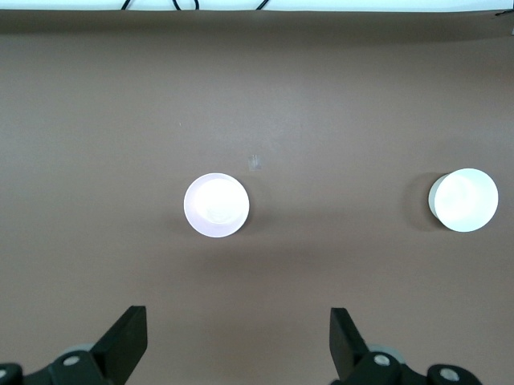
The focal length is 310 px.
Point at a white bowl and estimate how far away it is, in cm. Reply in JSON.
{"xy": [464, 200], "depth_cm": 59.8}
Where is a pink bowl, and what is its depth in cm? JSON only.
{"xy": [216, 205], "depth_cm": 60.7}
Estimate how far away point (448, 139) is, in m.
0.597
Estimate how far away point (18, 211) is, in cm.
61.1
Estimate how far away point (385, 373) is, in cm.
9.7
